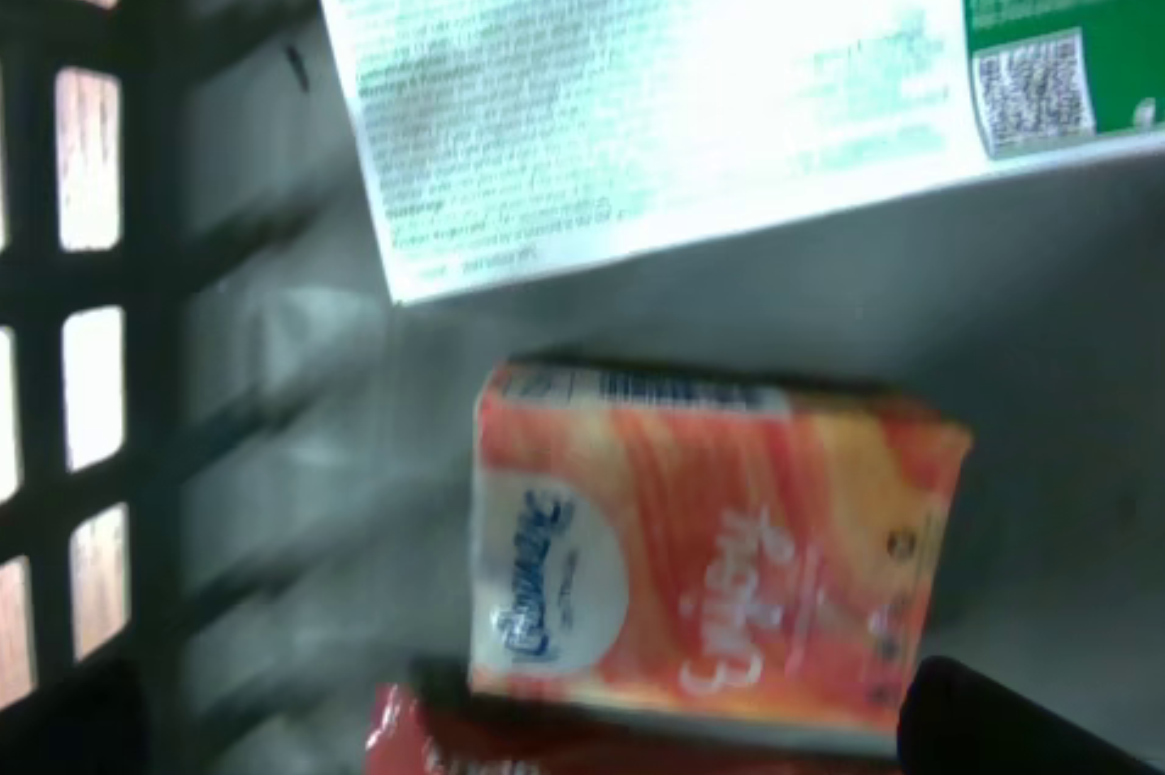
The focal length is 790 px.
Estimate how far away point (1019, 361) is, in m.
0.136
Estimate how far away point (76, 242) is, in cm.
11.8
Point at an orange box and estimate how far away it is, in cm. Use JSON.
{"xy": [710, 515], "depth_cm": 12.3}
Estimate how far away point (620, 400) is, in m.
0.123
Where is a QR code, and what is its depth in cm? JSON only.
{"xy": [1029, 76], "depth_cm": 10.3}
